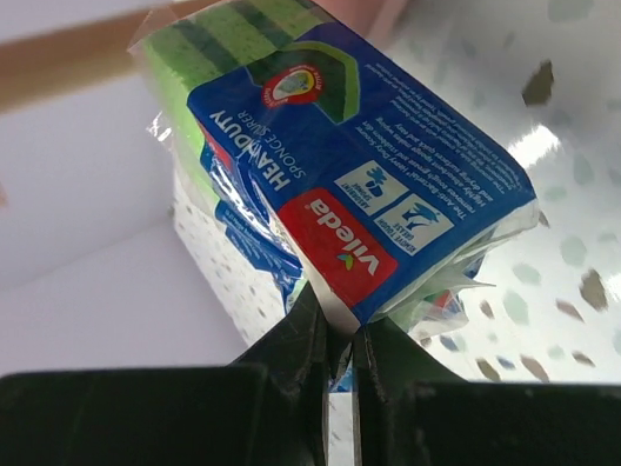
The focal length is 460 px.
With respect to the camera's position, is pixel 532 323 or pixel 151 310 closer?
pixel 532 323

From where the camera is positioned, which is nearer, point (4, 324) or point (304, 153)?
point (304, 153)

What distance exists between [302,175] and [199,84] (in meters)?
0.047

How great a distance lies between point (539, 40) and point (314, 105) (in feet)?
0.321

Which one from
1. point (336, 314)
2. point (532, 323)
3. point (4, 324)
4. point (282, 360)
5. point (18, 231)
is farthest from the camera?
point (4, 324)

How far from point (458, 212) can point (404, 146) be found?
0.024m

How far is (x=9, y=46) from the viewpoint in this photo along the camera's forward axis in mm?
225

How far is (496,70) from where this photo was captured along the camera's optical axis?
0.609 feet

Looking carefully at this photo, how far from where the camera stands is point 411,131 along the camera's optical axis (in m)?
0.123

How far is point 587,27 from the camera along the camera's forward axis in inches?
5.90

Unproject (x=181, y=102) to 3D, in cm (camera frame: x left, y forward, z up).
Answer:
(3.9, 14.3, 3.9)

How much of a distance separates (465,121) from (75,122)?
51.4 cm

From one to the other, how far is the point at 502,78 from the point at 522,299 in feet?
0.373

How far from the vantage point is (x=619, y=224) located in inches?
6.75

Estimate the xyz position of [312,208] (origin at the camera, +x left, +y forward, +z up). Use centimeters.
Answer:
(-0.1, 11.4, 0.6)

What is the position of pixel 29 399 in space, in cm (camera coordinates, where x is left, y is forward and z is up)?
(2.0, 3.4, -1.2)

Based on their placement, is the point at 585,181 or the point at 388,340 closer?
the point at 388,340

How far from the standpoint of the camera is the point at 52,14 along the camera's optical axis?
15.62 inches

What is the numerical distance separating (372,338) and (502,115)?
5.58 inches

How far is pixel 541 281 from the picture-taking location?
0.711 ft

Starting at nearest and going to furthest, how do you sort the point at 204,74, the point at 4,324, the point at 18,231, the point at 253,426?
the point at 253,426
the point at 204,74
the point at 18,231
the point at 4,324

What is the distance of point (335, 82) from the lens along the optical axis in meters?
0.134

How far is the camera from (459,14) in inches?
7.42
